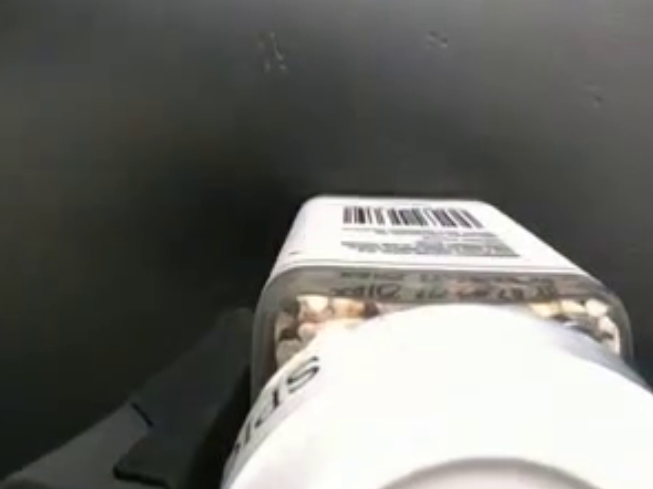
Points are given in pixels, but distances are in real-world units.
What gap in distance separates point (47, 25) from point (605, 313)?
0.12 meters

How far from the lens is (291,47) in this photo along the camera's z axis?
14.6 centimetres

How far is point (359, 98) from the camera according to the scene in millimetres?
149

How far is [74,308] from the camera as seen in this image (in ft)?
0.54

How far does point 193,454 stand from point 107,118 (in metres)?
0.10

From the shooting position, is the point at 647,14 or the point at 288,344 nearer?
the point at 288,344

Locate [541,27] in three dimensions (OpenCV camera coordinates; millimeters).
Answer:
(44, -45, 144)

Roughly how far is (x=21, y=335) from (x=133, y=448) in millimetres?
112

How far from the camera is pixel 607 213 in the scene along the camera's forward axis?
0.513 feet

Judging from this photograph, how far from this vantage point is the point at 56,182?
0.509 feet

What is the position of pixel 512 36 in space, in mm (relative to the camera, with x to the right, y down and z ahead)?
(38, -43, 145)

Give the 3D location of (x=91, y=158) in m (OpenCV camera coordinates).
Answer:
(-0.050, -0.018, 0.153)

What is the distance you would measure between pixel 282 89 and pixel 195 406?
90mm

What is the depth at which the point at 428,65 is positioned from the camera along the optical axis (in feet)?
0.48

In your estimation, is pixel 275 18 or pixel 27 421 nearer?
pixel 275 18

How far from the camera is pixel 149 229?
0.16m

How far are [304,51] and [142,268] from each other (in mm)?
59

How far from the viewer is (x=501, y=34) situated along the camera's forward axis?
145mm

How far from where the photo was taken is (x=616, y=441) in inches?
2.05

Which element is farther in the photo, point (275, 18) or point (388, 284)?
point (275, 18)

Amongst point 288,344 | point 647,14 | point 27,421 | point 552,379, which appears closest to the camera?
point 552,379

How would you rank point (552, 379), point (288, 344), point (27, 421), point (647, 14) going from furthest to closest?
point (27, 421)
point (647, 14)
point (288, 344)
point (552, 379)

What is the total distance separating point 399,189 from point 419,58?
0.03 m
